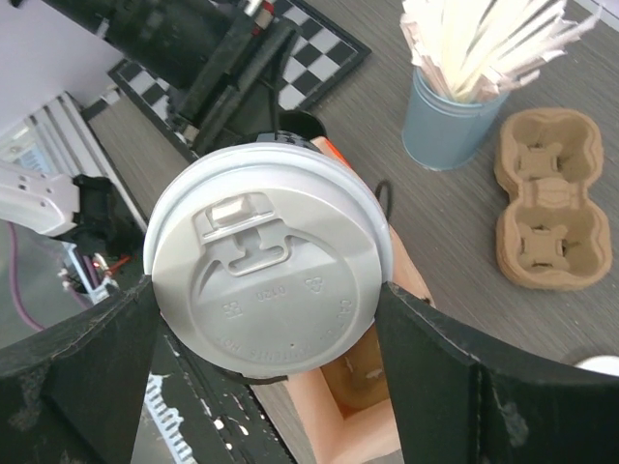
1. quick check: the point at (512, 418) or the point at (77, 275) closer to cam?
The point at (512, 418)
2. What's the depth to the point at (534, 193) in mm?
504 mm
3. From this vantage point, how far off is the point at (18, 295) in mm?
617 mm
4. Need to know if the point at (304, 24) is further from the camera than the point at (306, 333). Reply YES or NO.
YES
